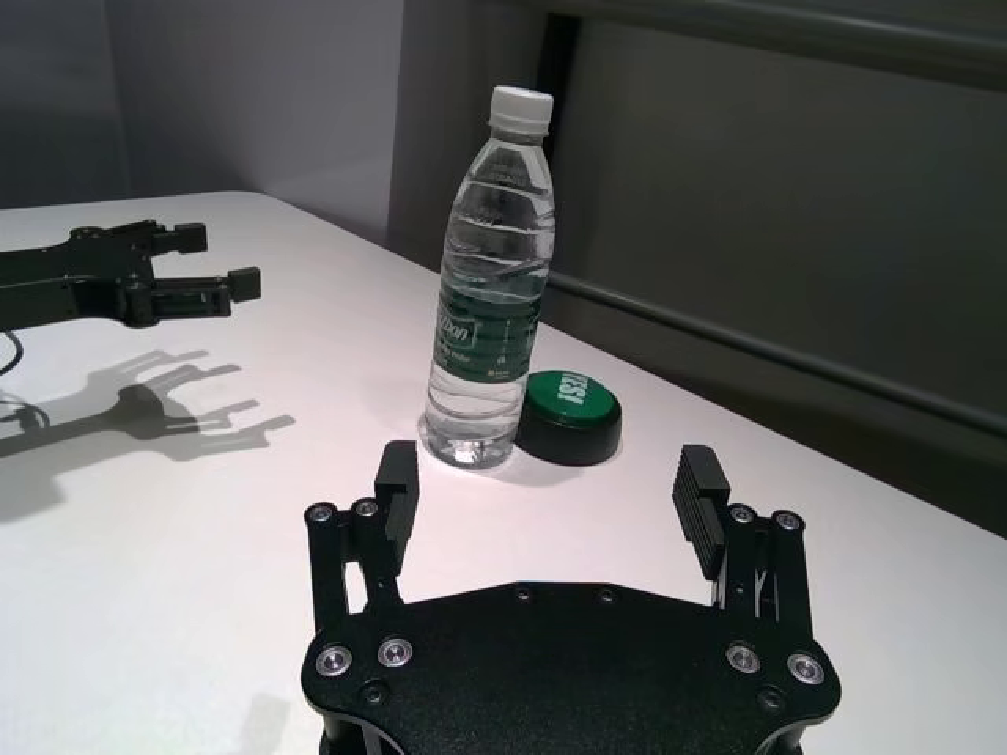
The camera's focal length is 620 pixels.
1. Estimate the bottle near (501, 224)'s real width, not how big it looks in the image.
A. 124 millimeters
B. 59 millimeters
B.
